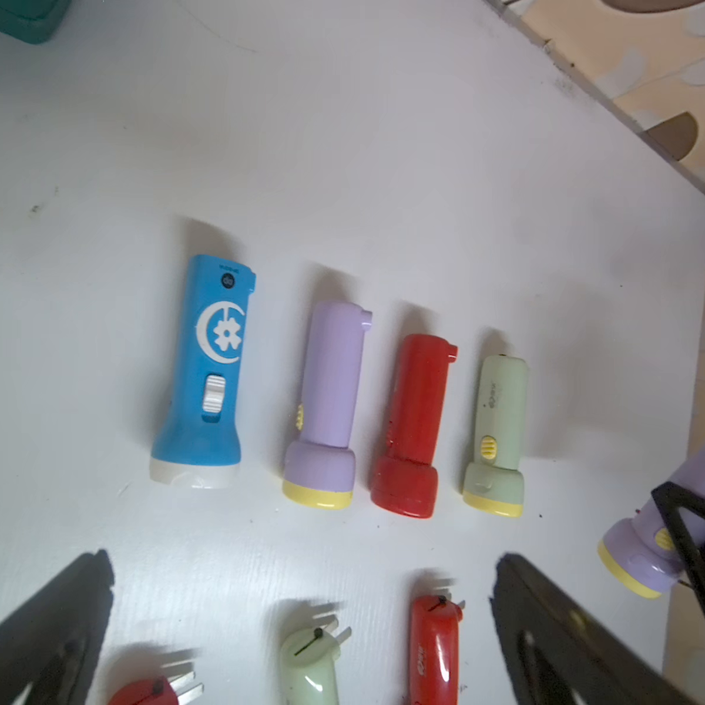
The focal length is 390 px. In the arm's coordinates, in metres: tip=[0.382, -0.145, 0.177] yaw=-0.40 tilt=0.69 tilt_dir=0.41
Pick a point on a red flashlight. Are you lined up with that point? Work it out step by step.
Red flashlight: at (403, 486)
Spot straight below the gripper: (188, 463)
Gap right in the picture ≈ 0.148 m
Gap up in the picture ≈ -0.034 m
Picture right, in the arm's axes = (cos(yaw), sin(yaw)) = (cos(-0.40), sin(-0.40)) = (0.921, -0.389)
Picture up, in the arm's axes = (-sin(yaw), cos(yaw)) = (0.389, 0.921)
Move = gap right × picture right + gap up × picture up = 0.148 × (0.921, -0.389) + (-0.034) × (0.389, 0.921) = (0.123, -0.089) m
New position = tip + move = (0.382, -0.145) + (0.123, -0.089) = (0.505, -0.234) m
Distance to move = √(0.123² + (-0.089)²) = 0.152 m
Lined up (within 0.02 m)? 0.152 ≥ 0.02, so no
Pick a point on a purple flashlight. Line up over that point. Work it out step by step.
Purple flashlight: at (317, 459)
Spot straight below the gripper: (188, 463)
Gap right in the picture ≈ 0.078 m
Gap up in the picture ≈ -0.008 m
Picture right, in the arm's axes = (cos(yaw), sin(yaw)) = (cos(-0.40), sin(-0.40)) = (0.921, -0.389)
Picture up, in the arm's axes = (-sin(yaw), cos(yaw)) = (0.389, 0.921)
Move = gap right × picture right + gap up × picture up = 0.078 × (0.921, -0.389) + (-0.008) × (0.389, 0.921) = (0.069, -0.038) m
New position = tip + move = (0.382, -0.145) + (0.069, -0.038) = (0.451, -0.183) m
Distance to move = √(0.069² + (-0.038)²) = 0.079 m
Lined up before moving (within 0.02 m)? 0.079 ≥ 0.02, so no
